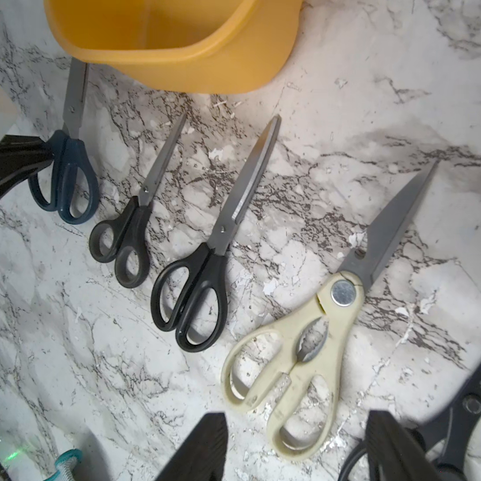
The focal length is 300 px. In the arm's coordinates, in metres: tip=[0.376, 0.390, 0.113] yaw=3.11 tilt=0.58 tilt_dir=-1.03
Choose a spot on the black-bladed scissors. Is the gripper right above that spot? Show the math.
Black-bladed scissors: at (204, 263)
Going straight down, the gripper lands at: (336, 357)
Error right in the image ≈ -0.095 m
Error up in the image ≈ 0.052 m
Image right, in the arm's axes = (cos(yaw), sin(yaw)) = (cos(3.11), sin(3.11)) = (-1.000, 0.032)
Image up, in the arm's axes = (-sin(yaw), cos(yaw)) = (-0.032, -1.000)
Move = error right · image right + error up · image up = -0.095 · (-1.000, 0.032) + 0.052 · (-0.032, -1.000) = (0.093, -0.055) m
Target = tip + move = (0.376, 0.390) + (0.093, -0.055) = (0.469, 0.335) m
Length of the move = √(0.093² + (-0.055)²) = 0.108 m
Lined up (within 0.02 m)? 0.108 ≥ 0.02, so no
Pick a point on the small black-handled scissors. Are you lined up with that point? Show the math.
Small black-handled scissors: at (128, 227)
Going straight down, the gripper lands at: (336, 357)
Error right in the image ≈ -0.169 m
Error up in the image ≈ 0.080 m
Image right, in the arm's axes = (cos(yaw), sin(yaw)) = (cos(3.11), sin(3.11)) = (-1.000, 0.032)
Image up, in the arm's axes = (-sin(yaw), cos(yaw)) = (-0.032, -1.000)
Move = error right · image right + error up · image up = -0.169 · (-1.000, 0.032) + 0.080 · (-0.032, -1.000) = (0.166, -0.085) m
Target = tip + move = (0.376, 0.390) + (0.166, -0.085) = (0.542, 0.305) m
Length of the move = √(0.166² + (-0.085)²) = 0.186 m
Lined up (within 0.02 m)? 0.186 ≥ 0.02, so no
